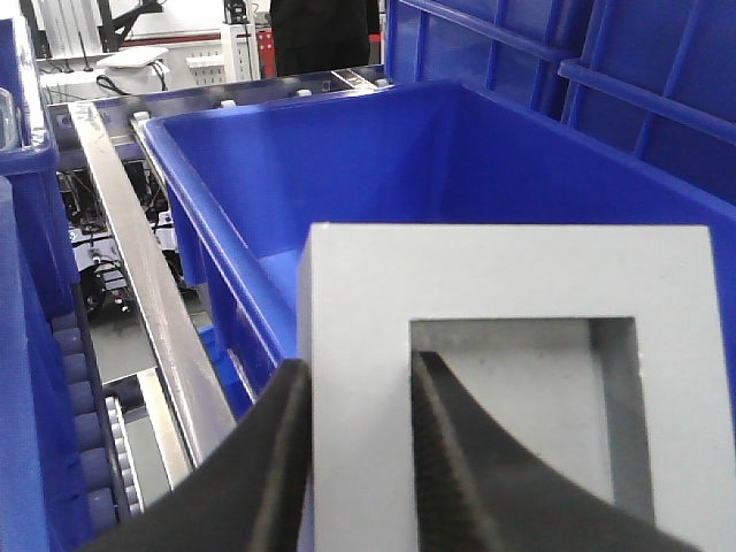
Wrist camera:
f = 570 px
How far from the blue bin at [378, 160] is pixel [375, 529] in inches? Roughly is fine.

21 in

Would you say the blue bin at [378, 160] sits under 10 in away from the camera? (yes/no)

no

How far off is pixel [352, 137] from whoever took this picture in inches? Roughly is fine.

23 in

Distance of pixel [265, 262] from the lens in inches? Roughly is fine.

24 in

depth from camera for pixel [711, 492]
Report lengths in inches. Roughly is fine.

5 in

